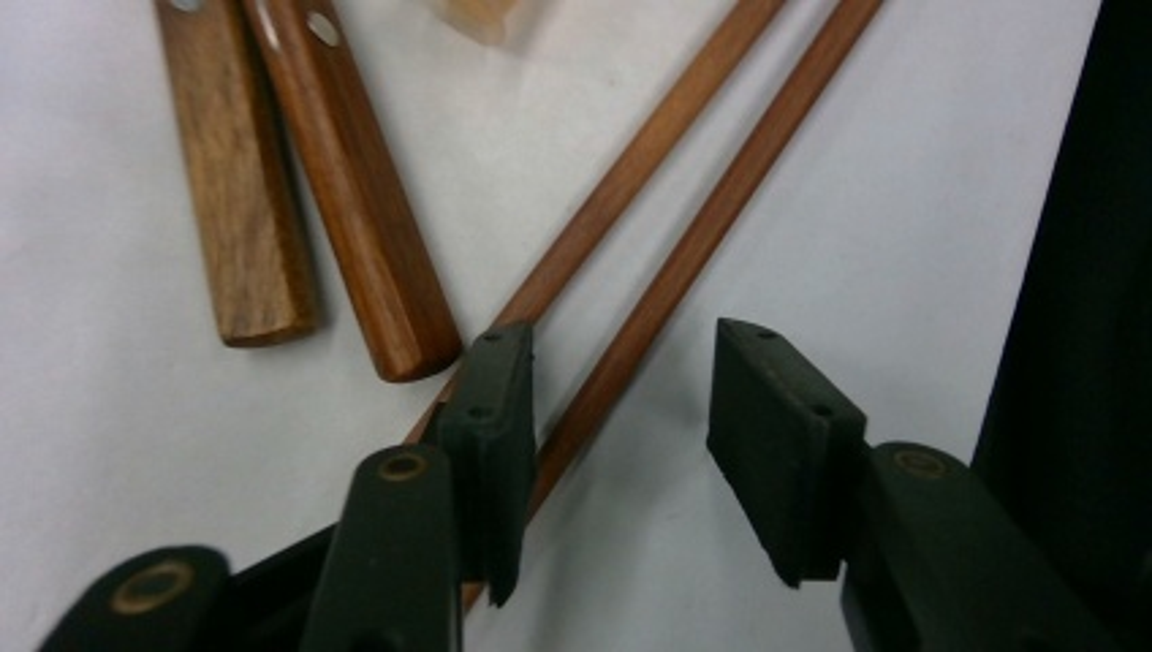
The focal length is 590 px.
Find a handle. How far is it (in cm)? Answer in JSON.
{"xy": [354, 177], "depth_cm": 9.9}
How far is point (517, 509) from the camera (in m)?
0.075
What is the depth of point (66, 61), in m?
0.112
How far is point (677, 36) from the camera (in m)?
0.114
